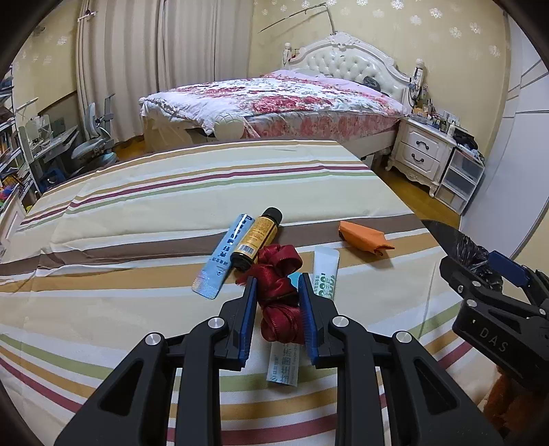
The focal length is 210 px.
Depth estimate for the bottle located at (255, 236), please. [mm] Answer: 178 mm
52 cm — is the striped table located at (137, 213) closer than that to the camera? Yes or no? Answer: Yes
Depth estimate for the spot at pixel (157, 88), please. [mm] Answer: 1877 mm
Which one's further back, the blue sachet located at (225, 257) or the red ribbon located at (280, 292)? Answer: The blue sachet
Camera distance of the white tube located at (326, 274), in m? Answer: 0.171 m
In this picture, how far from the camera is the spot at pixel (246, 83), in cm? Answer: 141.0 cm
